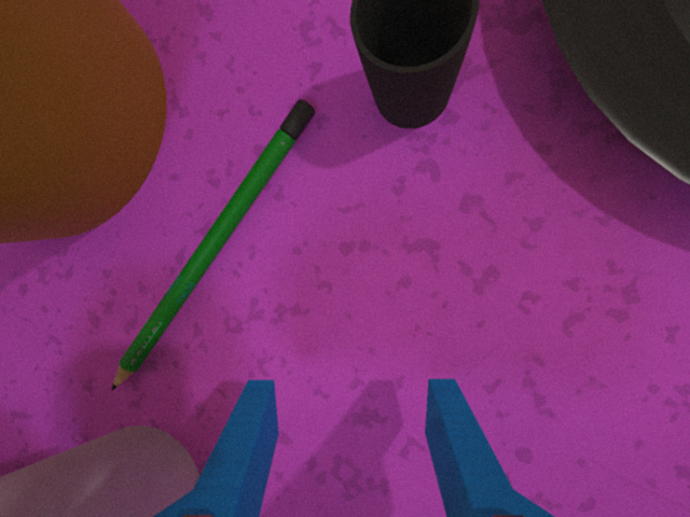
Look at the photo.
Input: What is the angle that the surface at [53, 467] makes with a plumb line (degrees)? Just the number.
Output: 7
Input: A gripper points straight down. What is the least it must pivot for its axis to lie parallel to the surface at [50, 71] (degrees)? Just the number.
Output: 7
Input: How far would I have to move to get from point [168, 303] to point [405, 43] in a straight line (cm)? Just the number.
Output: 14
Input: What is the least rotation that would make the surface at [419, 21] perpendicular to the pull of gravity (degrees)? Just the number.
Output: 87
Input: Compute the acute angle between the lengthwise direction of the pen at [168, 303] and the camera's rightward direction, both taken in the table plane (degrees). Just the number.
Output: 53
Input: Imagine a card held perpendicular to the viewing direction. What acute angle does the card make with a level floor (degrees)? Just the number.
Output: 10
